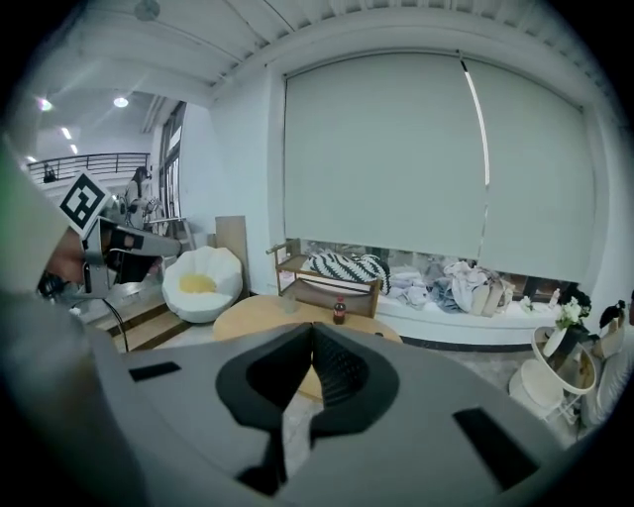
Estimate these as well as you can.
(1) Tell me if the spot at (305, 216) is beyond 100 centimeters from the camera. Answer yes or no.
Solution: Yes
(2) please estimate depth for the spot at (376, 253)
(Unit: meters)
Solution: Approx. 1.22 meters
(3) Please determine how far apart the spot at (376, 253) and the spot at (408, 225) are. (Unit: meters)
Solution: Approx. 0.35 meters
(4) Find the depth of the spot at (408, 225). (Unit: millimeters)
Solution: Approx. 1012 millimeters
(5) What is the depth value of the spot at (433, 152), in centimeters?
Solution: Approx. 79 centimeters
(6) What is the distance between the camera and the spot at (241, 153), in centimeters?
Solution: Approx. 130 centimeters
